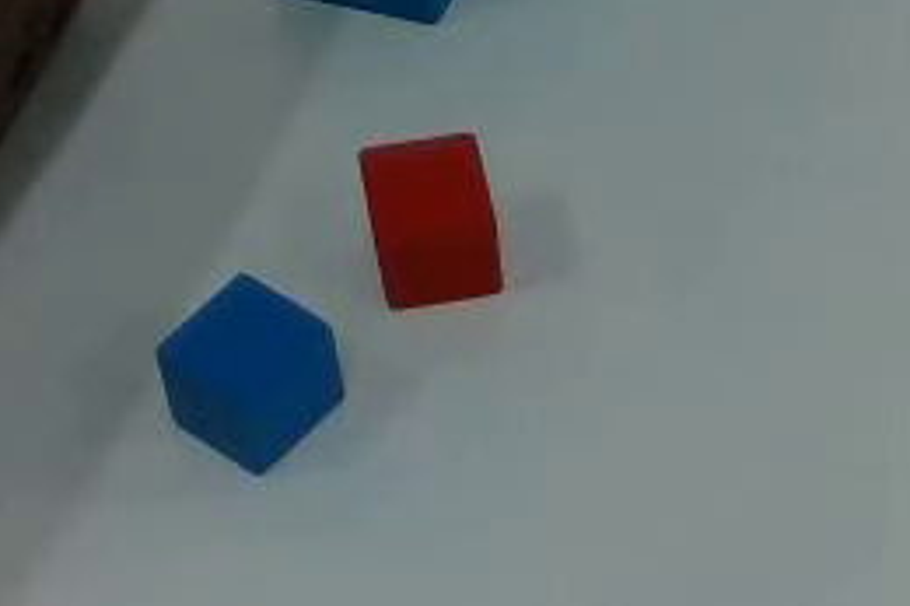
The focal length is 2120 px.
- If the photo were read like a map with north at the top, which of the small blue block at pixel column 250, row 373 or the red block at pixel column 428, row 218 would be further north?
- the red block
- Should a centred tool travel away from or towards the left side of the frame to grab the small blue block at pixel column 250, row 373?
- towards
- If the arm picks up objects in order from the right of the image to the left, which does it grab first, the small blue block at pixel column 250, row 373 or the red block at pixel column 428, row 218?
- the red block
